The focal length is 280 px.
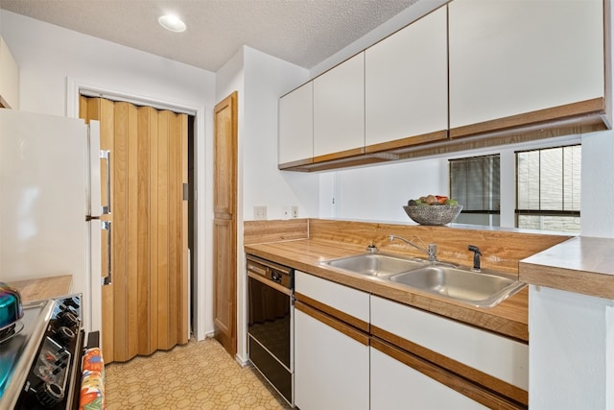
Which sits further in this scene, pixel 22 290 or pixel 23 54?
pixel 23 54

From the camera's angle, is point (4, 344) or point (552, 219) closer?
point (4, 344)

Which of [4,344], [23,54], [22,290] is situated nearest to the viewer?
[4,344]

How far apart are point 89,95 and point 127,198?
793 millimetres

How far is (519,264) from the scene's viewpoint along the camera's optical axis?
0.62m

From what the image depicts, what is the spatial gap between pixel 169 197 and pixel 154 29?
1.26 meters

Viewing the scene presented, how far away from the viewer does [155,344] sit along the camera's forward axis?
236 cm

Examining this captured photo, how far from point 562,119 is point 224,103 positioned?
2.18 m

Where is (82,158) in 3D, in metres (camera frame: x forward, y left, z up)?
(1.51, 1.21, 0.25)

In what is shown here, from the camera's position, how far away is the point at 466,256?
146cm

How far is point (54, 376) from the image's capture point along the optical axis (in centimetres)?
69

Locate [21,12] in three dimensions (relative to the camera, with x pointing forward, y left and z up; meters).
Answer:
(1.79, 1.81, 1.22)

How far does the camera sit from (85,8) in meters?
1.74

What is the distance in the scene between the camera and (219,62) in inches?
95.7

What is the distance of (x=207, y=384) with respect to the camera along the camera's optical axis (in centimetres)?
194

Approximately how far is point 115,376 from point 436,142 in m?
2.62

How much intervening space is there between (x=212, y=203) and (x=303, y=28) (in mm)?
1610

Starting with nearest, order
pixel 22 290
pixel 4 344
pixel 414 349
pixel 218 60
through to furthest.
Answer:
pixel 4 344
pixel 414 349
pixel 22 290
pixel 218 60

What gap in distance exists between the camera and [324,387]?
4.71 feet

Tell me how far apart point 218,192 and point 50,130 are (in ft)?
4.01

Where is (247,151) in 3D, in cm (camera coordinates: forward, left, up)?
(217, 45, 41)

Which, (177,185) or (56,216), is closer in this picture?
(56,216)

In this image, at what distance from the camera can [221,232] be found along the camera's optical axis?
8.03ft
